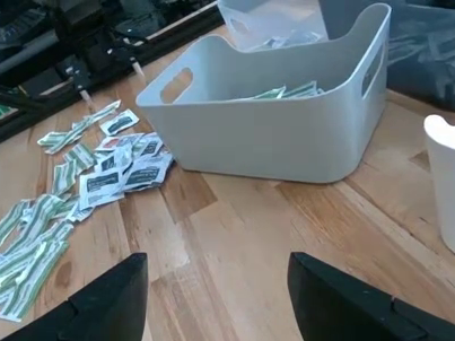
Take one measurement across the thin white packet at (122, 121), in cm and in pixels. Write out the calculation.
True size ≈ 5.3 cm
Edges: (102, 131), (135, 115)
Apparent size = √((135 − 102)² + (131 − 115)²) = 37 px
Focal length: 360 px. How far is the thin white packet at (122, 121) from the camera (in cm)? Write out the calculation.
Depth = focal length × true size ÷ apparent size = 360 × 5.3 ÷ 37 = 51.6 cm
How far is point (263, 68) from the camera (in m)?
0.373
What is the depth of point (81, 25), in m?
0.604
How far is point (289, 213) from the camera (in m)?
0.277
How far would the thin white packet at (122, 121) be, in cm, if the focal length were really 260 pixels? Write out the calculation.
Depth = focal length × true size ÷ apparent size = 260 × 5.3 ÷ 37 = 37.2 cm
